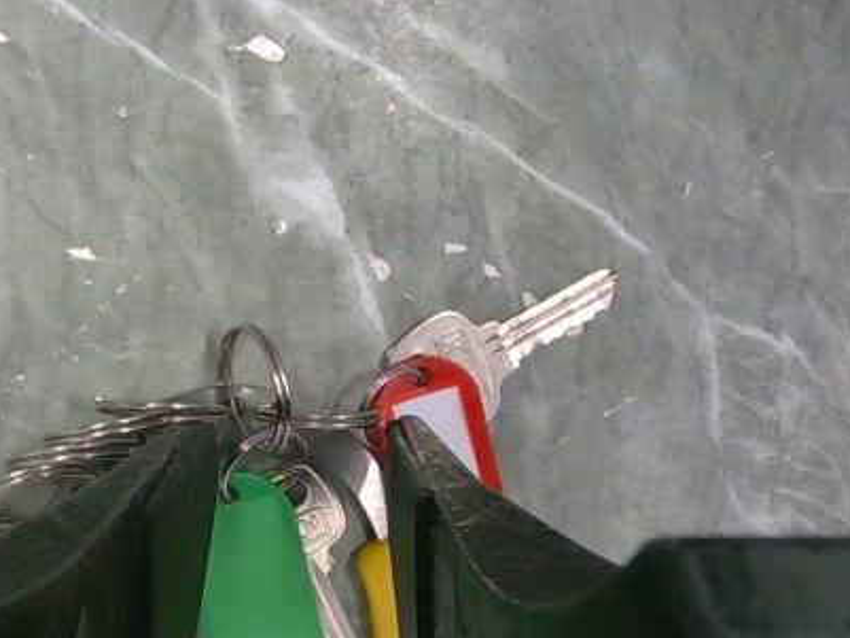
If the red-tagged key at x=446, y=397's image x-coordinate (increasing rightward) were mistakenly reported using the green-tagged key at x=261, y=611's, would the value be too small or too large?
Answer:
too small
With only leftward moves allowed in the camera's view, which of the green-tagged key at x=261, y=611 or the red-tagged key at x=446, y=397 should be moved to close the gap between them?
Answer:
the red-tagged key
